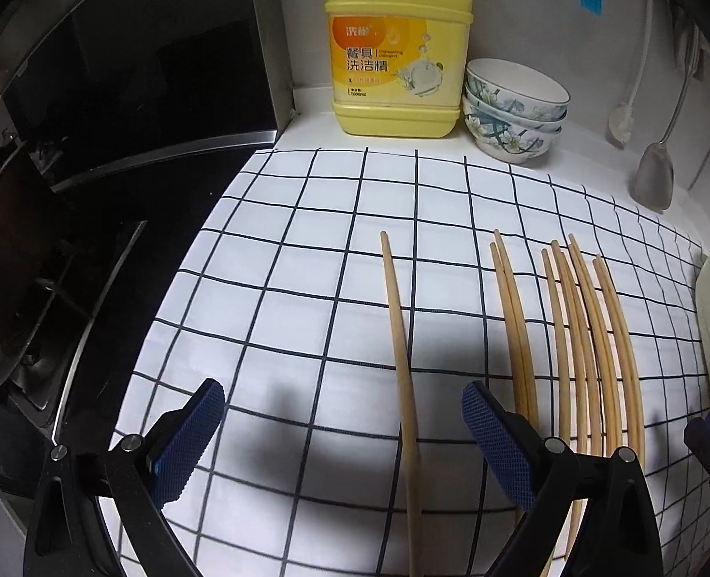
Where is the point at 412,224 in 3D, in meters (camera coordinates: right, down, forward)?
(0.043, -0.049, 0.219)

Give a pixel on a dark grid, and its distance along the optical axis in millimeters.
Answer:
[296,314], 178 millimeters

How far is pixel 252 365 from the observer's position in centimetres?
15.8

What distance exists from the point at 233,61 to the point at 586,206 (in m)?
0.398

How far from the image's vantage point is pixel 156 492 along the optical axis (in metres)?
0.049

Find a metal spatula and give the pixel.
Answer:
[653, 179]

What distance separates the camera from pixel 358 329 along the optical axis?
0.568 ft

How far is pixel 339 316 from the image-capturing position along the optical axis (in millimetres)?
177

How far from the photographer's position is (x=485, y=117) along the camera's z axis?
0.782 feet

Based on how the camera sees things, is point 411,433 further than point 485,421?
Yes

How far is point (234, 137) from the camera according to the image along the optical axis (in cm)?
30.8

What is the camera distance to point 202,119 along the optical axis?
0.288m

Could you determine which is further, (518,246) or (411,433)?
(518,246)

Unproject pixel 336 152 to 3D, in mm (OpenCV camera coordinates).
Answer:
(-16, -128, 259)

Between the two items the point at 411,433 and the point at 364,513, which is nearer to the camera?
the point at 364,513

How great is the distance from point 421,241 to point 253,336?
132mm

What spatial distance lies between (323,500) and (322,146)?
31.5 cm

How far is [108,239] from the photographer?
233mm

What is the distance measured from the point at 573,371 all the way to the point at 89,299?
15.53 inches
